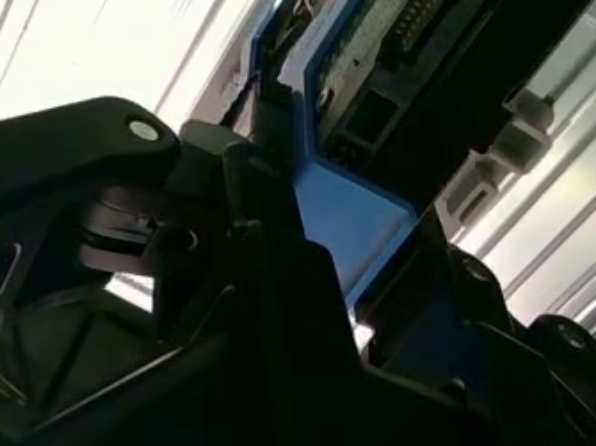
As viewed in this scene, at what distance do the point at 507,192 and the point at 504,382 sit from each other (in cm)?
43.5

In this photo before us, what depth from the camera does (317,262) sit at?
0.097 m

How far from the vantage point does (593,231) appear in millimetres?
523

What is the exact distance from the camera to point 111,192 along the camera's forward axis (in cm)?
10.5

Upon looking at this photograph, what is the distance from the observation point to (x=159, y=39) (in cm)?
46.6

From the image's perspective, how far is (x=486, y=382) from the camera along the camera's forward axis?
0.316ft

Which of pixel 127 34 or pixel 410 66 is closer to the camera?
pixel 410 66

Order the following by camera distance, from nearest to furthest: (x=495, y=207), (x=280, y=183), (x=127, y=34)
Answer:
(x=280, y=183) < (x=127, y=34) < (x=495, y=207)

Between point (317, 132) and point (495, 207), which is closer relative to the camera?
point (317, 132)

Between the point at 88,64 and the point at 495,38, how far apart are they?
40.8cm

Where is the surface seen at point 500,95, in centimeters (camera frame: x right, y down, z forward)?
(3.6, -2.3, 12.4)

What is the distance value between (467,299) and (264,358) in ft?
0.166

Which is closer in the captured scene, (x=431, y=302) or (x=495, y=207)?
(x=431, y=302)

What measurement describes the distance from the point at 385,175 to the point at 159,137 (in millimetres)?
45

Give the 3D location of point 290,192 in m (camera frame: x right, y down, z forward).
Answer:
(-0.001, -0.005, 0.117)

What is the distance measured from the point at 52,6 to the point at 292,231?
0.414m

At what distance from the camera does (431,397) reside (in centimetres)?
9.1

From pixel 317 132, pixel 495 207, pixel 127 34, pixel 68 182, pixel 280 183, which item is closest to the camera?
pixel 68 182

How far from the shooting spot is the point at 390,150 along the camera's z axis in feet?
0.433

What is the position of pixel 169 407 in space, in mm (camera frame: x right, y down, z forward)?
(-13, 19, 74)

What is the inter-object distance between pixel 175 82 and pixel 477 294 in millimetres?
392

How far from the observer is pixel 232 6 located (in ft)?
1.480

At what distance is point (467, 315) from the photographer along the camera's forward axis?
0.377ft
